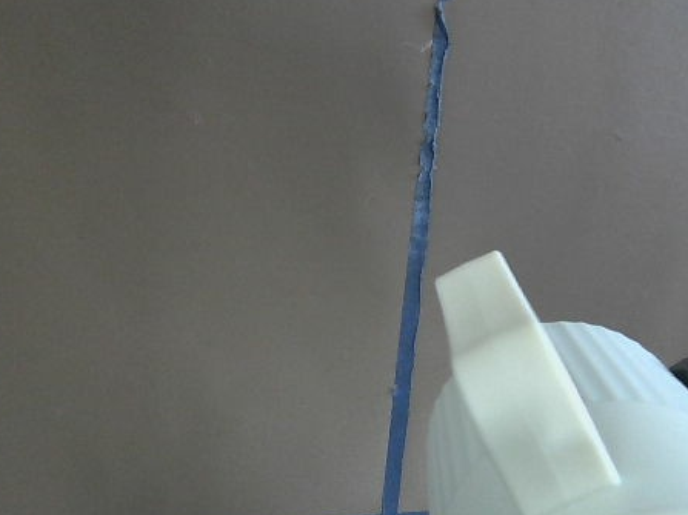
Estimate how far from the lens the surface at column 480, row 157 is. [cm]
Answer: 36.5
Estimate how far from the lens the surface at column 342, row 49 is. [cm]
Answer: 33.8
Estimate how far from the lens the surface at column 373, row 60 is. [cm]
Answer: 34.2
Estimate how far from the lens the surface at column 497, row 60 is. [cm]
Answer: 35.2
